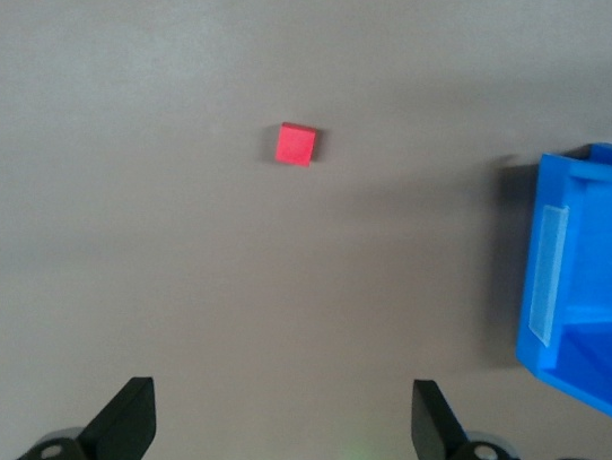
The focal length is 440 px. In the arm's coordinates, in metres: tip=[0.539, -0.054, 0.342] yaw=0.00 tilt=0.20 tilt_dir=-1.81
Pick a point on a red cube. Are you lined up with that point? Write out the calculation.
Red cube: at (295, 142)
Where the gripper would land: (316, 215)
Gap right in the image ≈ -0.019 m
Gap up in the image ≈ 0.078 m
Image right, in the arm's axes = (cos(yaw), sin(yaw)) = (cos(0.00), sin(0.00)) = (1.000, 0.000)
Image up, in the arm's axes = (-sin(yaw), cos(yaw)) = (0.000, 1.000)
Move = gap right * image right + gap up * image up = -0.019 * (1.000, 0.000) + 0.078 * (0.000, 1.000) = (-0.019, 0.078) m
New position = tip + move = (0.539, -0.054) + (-0.019, 0.078) = (0.520, 0.024) m
Length of the move = sqrt((-0.019)^2 + 0.078^2) = 0.080 m
Lined up (within 0.02 m)? 0.080 >= 0.02, so no
